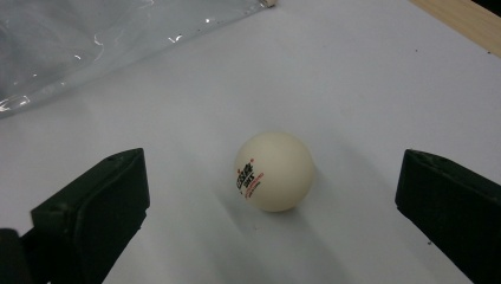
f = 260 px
What distance is the ball from the camera at, in cm? A rough figure will do. Leave out the unit. 11
I'm about to grab the ball. How wide is it, in cm? A rough figure will do. Leave out the unit. 4
